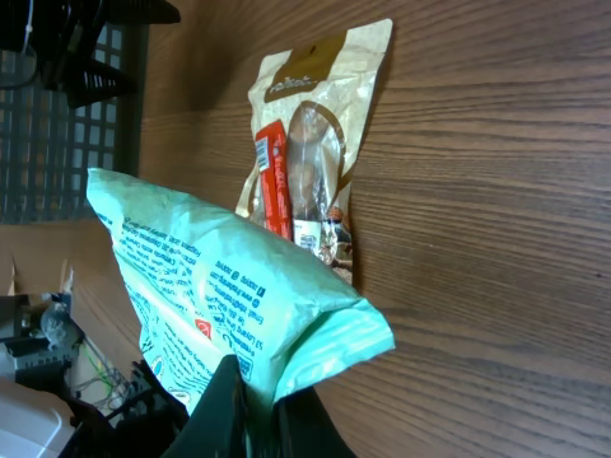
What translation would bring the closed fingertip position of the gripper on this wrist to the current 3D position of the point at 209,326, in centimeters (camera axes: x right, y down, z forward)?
(-1.4, -1.1, 0.2)

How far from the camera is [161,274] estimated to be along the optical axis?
10.6 cm

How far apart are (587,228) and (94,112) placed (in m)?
0.59

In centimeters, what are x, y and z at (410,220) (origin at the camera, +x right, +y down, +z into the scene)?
(7.4, -0.6, 30.1)

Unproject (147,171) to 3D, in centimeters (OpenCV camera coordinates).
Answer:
(-24.5, -8.9, 61.6)

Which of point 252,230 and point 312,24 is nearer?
point 252,230

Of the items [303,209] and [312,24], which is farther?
[312,24]

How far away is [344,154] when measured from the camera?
1.092 ft

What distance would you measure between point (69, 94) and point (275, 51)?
0.21 meters

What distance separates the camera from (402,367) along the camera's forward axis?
0.30 metres

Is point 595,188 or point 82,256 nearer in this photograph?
point 595,188

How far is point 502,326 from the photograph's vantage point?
25.6 centimetres

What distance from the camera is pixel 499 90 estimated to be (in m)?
0.26

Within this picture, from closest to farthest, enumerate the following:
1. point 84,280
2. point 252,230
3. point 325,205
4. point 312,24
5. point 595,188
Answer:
point 252,230 → point 595,188 → point 325,205 → point 312,24 → point 84,280

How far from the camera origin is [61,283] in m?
0.88

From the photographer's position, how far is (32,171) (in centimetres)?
51.8

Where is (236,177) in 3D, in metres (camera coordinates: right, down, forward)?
(-0.077, -0.057, 0.451)

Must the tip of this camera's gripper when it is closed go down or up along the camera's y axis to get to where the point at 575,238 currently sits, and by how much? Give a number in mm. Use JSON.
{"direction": "up", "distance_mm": 29}

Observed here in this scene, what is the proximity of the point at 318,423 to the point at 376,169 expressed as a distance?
0.899 feet

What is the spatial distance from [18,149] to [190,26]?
0.28 metres

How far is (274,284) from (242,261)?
1.1 centimetres

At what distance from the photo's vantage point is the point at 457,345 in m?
0.27

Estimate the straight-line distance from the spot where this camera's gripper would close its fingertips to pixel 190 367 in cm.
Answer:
2.8

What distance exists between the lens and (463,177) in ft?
0.90

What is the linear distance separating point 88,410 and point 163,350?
1.202 ft

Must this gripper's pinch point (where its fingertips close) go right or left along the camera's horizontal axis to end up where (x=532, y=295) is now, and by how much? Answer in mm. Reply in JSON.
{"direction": "right", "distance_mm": 137}

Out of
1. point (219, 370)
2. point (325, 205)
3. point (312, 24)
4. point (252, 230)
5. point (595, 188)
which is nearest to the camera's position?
point (219, 370)
